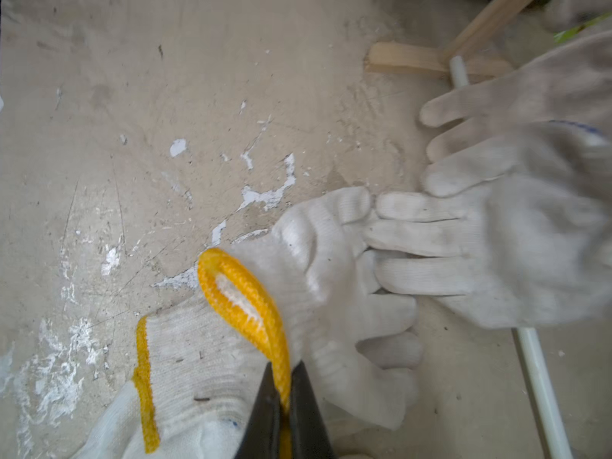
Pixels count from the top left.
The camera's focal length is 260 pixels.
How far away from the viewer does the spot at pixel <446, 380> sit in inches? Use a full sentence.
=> Measured from the camera, the spot at pixel <446, 380> is 9.6 inches away.
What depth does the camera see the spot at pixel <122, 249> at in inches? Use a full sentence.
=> The distance from the camera to the spot at pixel <122, 249> is 7.2 inches.
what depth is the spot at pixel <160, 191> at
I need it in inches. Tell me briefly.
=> The spot at pixel <160, 191> sits 7.9 inches from the camera.
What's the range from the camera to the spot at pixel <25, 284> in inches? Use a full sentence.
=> The distance from the camera to the spot at pixel <25, 284> is 6.2 inches.
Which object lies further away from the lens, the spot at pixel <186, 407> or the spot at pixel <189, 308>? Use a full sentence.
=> Of the pair the spot at pixel <186, 407> and the spot at pixel <189, 308>, the one farther out is the spot at pixel <189, 308>.
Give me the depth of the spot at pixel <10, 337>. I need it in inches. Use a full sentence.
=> In camera coordinates, the spot at pixel <10, 337> has a depth of 5.9 inches.
